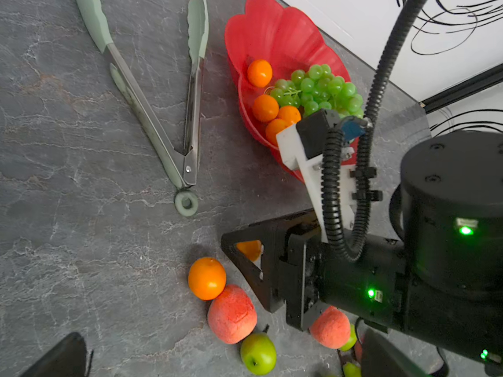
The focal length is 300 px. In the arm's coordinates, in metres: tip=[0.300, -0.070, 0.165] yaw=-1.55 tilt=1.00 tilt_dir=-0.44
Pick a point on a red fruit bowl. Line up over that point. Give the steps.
Red fruit bowl: pixel (273, 34)
Where the gripper would land: (96, 324)
Error right in the image: about 0.178 m
Error up in the image: about 0.341 m
Image right, in the arm's axes = (cos(yaw), sin(yaw)) = (cos(-1.55), sin(-1.55)) = (0.021, -1.000)
Image up, in the arm's axes = (-sin(yaw), cos(yaw)) = (1.000, 0.021)
Move = error right * image right + error up * image up = 0.178 * (0.021, -1.000) + 0.341 * (1.000, 0.021) = (0.345, -0.171) m
Target = tip + move = (0.300, -0.070) + (0.345, -0.171) = (0.645, -0.241) m
Length of the move = sqrt(0.345^2 + (-0.171)^2) = 0.385 m
Lined up before the move (within 0.02 m)? 0.385 >= 0.02, so no
